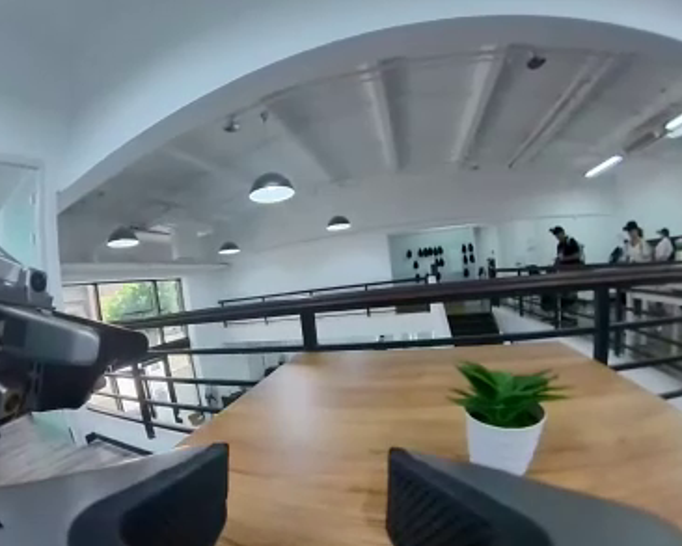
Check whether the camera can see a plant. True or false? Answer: true
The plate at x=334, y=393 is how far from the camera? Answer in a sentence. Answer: I can't answer that: there isn't a plate in the photo.
